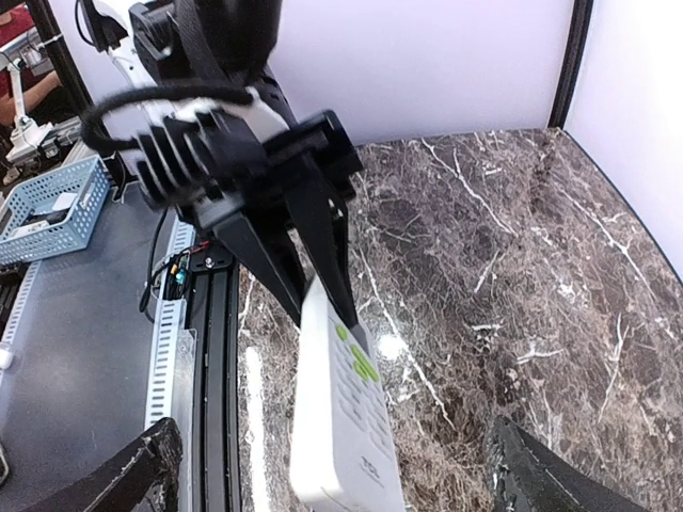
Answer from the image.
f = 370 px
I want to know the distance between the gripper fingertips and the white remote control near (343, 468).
1.0 cm
